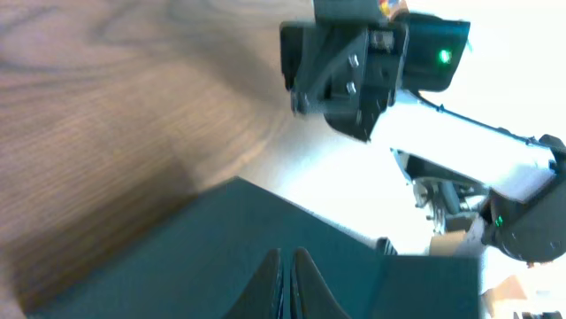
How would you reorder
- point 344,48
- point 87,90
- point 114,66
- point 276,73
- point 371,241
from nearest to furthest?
point 344,48, point 87,90, point 114,66, point 276,73, point 371,241

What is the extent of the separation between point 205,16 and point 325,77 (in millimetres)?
407

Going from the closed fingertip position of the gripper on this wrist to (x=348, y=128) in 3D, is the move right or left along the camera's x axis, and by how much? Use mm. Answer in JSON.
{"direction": "right", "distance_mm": 73}

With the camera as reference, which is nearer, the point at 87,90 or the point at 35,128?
the point at 35,128

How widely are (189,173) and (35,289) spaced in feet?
0.628

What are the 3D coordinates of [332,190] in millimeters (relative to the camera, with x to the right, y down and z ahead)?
(107, 69, 649)

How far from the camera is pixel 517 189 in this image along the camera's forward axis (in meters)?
0.297

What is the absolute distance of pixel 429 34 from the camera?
255 mm

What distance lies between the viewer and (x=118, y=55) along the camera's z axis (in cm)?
36.1

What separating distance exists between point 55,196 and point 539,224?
48.0 cm

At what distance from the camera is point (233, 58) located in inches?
20.70

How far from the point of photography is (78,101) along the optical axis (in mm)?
310

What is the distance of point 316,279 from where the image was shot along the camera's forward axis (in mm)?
69

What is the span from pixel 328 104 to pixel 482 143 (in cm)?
18.8

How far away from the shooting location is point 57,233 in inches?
10.39

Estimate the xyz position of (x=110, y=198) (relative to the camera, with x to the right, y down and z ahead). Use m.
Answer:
(-0.188, 0.041, 0.305)

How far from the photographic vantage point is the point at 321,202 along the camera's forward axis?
60.1cm

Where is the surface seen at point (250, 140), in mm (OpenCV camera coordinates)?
(-60, -34, 497)

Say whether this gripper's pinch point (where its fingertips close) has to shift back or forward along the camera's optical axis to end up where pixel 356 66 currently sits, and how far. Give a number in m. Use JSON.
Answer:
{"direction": "forward", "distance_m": 0.118}

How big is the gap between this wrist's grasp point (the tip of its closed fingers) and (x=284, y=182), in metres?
0.433

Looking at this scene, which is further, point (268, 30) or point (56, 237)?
point (268, 30)

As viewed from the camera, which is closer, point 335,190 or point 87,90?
point 87,90

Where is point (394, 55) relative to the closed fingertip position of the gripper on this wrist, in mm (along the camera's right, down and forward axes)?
(86, -115, 126)

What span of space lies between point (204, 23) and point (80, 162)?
0.321 meters

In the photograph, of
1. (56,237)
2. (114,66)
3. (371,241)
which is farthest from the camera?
(371,241)

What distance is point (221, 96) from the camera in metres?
0.476

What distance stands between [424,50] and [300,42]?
11.8cm
